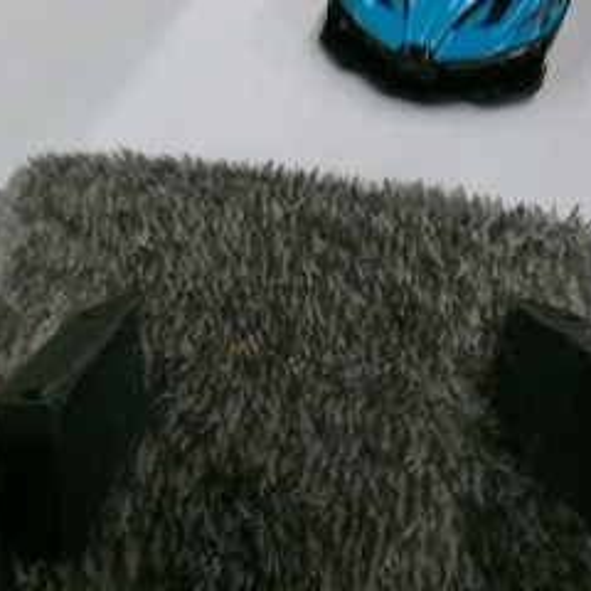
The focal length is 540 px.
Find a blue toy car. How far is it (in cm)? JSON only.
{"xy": [437, 48], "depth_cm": 15.0}
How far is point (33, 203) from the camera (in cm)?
10.0
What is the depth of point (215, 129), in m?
0.160
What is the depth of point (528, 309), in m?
0.084
